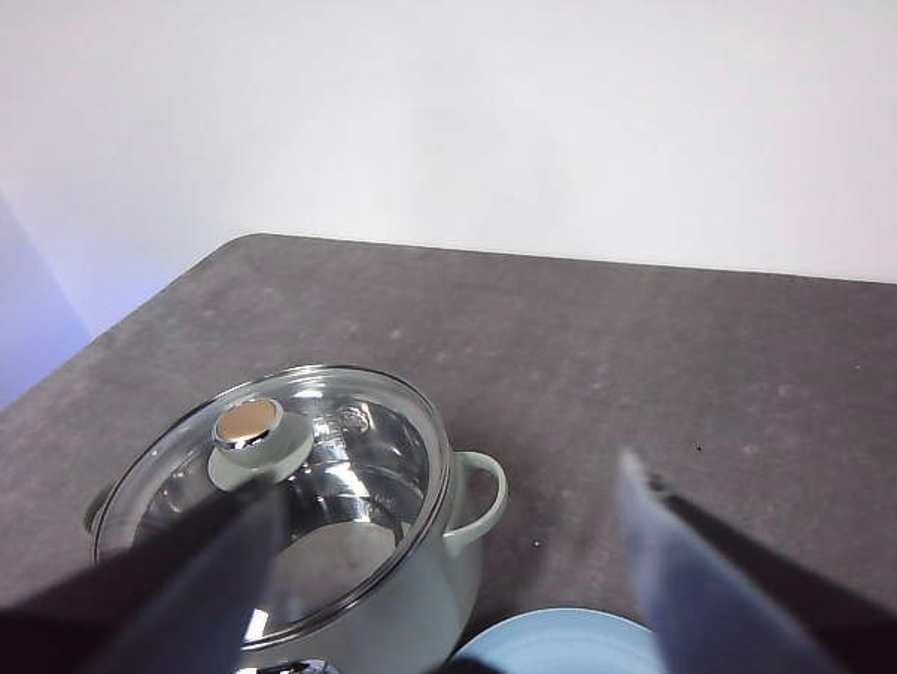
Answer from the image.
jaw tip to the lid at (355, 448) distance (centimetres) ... 41.8
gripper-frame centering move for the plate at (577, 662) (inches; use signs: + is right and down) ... 3.3, 11.1
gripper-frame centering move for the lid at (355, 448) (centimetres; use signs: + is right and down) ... -7.9, 19.3
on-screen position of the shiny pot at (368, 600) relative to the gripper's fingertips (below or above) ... below
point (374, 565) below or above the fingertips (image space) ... below
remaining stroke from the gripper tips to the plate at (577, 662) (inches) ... 9.1
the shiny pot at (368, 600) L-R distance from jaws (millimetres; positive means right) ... -47
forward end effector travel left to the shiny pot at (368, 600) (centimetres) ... 18.6
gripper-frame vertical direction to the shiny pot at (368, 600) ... down
